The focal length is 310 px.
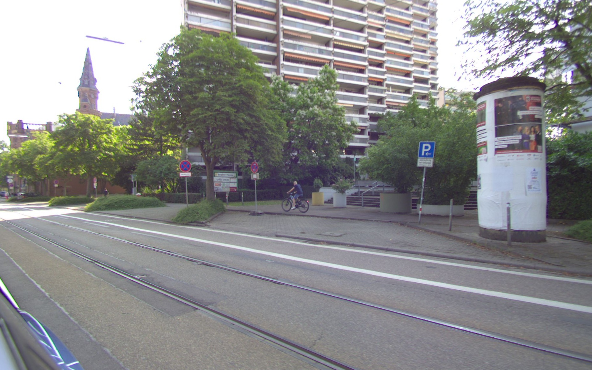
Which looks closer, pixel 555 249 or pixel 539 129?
pixel 555 249

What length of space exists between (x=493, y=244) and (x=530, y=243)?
776mm

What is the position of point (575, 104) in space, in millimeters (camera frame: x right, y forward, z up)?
(6553, 7095, 1786)

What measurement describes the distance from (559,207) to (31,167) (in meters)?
63.8

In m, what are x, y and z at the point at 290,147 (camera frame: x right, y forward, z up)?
(-0.06, 19.53, 2.25)

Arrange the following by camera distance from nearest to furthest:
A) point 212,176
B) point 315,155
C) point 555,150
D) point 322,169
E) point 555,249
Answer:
point 555,249 < point 555,150 < point 315,155 < point 322,169 < point 212,176

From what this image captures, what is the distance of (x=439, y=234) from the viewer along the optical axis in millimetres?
10013

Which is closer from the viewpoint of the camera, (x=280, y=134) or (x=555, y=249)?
(x=555, y=249)

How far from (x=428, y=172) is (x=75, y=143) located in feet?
116

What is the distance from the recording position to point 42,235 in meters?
11.7

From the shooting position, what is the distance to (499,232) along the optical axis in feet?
31.0

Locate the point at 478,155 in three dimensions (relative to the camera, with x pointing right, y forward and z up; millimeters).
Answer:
(7997, 13106, 1177)

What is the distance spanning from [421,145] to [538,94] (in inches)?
250

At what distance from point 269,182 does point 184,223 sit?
18600 millimetres

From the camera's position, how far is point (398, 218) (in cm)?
1376

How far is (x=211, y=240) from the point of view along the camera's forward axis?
9943mm

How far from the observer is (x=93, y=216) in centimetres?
2168

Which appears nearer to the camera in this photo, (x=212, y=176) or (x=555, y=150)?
(x=555, y=150)

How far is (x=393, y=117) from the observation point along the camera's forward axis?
42810mm

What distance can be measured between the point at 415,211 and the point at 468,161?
4.67 meters

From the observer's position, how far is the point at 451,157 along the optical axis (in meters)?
12.7

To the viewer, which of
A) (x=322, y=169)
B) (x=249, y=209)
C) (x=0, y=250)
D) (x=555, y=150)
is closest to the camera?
(x=555, y=150)

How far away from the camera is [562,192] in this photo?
286 inches
